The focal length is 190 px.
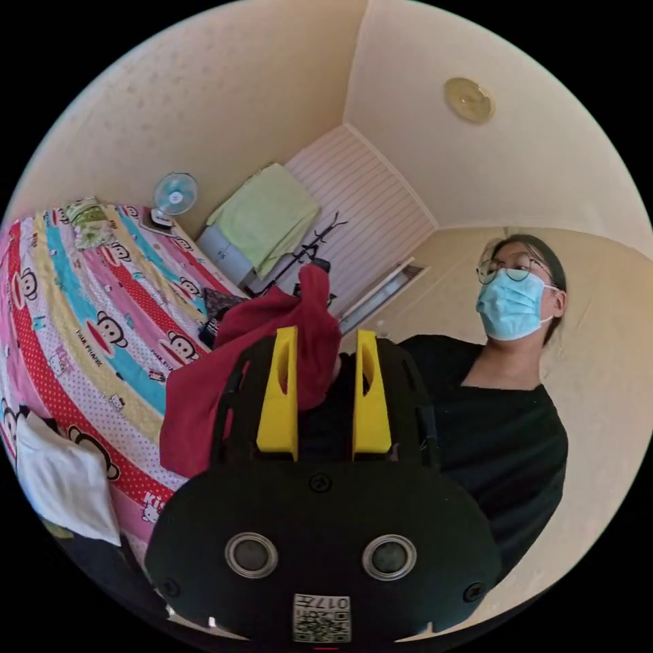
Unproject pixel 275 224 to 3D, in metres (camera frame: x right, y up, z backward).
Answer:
(-0.667, 1.345, -2.103)

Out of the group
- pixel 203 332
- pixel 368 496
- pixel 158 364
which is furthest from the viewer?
pixel 203 332

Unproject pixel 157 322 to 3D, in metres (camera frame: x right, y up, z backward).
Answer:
(-0.853, 0.056, -0.719)

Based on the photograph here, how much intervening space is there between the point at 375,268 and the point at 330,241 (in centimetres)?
76.9

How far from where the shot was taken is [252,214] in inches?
78.60

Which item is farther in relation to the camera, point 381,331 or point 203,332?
point 381,331

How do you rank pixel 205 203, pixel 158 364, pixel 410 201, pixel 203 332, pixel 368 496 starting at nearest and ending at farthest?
pixel 368 496 → pixel 158 364 → pixel 203 332 → pixel 205 203 → pixel 410 201

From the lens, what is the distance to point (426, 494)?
41 millimetres

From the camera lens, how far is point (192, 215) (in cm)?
160.6

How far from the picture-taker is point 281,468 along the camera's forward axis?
0.161ft

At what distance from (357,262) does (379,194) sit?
1.103m

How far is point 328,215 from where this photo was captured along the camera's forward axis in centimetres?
237.8

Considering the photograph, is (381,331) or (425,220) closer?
(381,331)

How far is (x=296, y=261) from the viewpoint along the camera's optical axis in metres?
2.552

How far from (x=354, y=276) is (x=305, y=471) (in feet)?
9.444

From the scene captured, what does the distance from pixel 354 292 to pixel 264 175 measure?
6.873ft

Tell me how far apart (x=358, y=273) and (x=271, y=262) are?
1250 mm

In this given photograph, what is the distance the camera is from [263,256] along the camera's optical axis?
87.12 inches

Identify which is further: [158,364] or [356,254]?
[356,254]

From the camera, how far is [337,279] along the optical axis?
2.760 meters

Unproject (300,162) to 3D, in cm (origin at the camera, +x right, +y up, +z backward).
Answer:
(-41.5, 241.6, -205.5)

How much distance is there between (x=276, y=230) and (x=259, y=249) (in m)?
0.325

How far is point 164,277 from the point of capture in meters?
0.899
